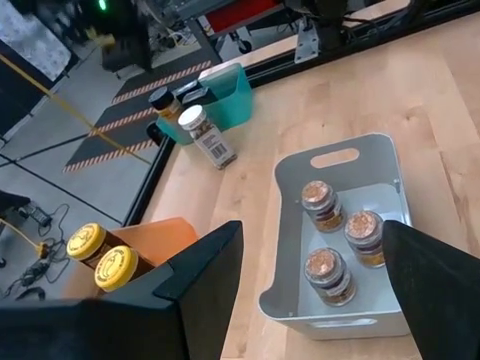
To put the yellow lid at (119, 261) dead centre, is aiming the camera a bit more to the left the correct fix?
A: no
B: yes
B
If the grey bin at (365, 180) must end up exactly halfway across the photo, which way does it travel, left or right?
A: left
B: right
A
